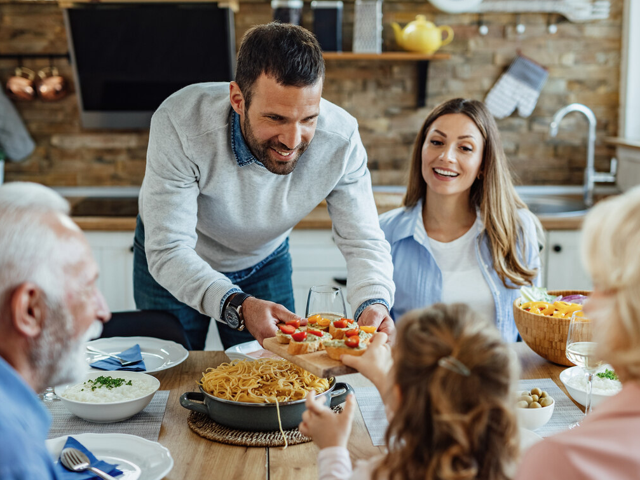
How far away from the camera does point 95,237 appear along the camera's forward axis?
350 centimetres

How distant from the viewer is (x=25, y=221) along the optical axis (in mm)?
1016

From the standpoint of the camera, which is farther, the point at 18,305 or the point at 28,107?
the point at 28,107

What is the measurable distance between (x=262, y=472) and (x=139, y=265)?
1413 mm

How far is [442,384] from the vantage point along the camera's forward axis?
99 cm

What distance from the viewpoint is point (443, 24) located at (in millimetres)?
3921

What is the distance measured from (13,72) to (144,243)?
2.13 meters

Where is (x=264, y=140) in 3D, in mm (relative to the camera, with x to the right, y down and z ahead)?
(-161, -288, 2060)

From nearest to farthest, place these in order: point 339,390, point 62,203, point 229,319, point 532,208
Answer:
point 62,203 < point 339,390 < point 229,319 < point 532,208

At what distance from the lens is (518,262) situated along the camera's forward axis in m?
2.52

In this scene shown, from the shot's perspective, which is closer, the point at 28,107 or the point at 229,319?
the point at 229,319

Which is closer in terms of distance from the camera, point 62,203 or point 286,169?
point 62,203

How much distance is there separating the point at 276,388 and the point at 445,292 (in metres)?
1.11

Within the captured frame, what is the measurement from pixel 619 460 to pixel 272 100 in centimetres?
132

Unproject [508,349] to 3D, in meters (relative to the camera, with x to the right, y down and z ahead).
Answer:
(0.27, 0.16, 1.01)

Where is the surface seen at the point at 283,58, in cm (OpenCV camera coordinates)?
(-10, -48, 189)

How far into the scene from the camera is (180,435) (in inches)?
61.2

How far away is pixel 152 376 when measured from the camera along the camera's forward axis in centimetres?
174

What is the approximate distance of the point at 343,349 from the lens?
4.98 ft

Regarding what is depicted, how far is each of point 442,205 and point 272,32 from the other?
3.33 feet

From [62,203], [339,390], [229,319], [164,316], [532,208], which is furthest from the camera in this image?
[532,208]

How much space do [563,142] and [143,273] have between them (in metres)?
2.62

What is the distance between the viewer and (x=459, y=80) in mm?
4002
